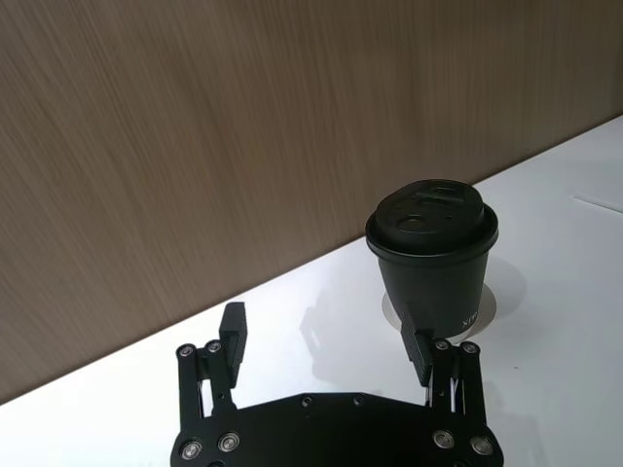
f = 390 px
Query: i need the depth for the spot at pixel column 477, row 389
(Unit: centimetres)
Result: About 12.8 cm.
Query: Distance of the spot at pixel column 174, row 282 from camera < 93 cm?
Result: Yep
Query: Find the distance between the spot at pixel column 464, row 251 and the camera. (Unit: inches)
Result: I'd estimate 9.5 in.
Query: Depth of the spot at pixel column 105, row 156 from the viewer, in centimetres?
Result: That's 30.8 cm.
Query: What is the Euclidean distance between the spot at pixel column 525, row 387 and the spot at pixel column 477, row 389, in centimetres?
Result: They're about 17.0 cm apart.
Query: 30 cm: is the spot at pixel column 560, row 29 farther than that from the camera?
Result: Yep
